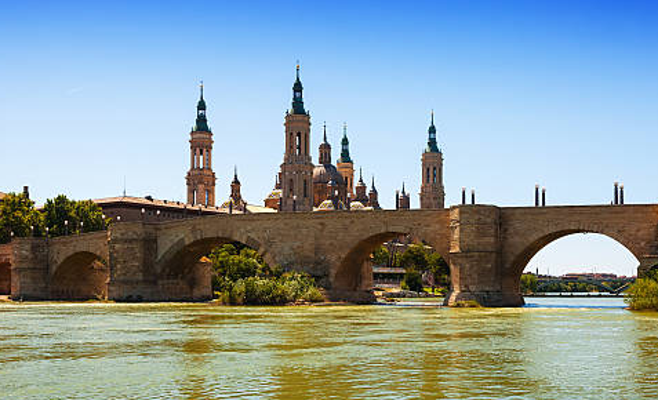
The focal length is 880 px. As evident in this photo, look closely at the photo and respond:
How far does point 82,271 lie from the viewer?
7783 centimetres

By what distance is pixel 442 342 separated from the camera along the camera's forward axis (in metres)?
24.8

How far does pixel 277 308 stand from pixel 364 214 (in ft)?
32.7

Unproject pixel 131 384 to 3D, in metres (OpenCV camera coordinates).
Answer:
(-3.59, 3.35, 15.89)

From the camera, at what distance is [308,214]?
59.7m

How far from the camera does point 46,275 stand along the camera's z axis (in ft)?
246

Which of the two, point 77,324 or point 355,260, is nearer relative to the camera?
point 77,324

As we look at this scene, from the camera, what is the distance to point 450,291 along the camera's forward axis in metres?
54.9

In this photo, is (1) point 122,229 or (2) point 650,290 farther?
(1) point 122,229

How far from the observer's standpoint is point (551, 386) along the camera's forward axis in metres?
15.3

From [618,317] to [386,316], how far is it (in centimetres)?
1045

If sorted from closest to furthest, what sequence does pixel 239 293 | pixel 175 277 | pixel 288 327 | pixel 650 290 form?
pixel 288 327 → pixel 650 290 → pixel 239 293 → pixel 175 277

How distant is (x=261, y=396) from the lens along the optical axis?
560 inches

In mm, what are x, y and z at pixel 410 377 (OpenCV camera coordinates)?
(1543, 3362, 16637)

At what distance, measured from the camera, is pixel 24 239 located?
7481 cm

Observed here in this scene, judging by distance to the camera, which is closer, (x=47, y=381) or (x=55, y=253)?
(x=47, y=381)

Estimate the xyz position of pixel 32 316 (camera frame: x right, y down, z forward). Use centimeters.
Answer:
(-1479, 581, 4355)

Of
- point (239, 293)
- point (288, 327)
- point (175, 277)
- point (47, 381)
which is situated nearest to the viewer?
point (47, 381)

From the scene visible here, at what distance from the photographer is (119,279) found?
65.9 meters

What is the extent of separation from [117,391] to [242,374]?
9.73 feet

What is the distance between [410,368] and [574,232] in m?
35.6

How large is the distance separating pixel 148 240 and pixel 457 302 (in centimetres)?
2606

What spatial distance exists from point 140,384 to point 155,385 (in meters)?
0.39
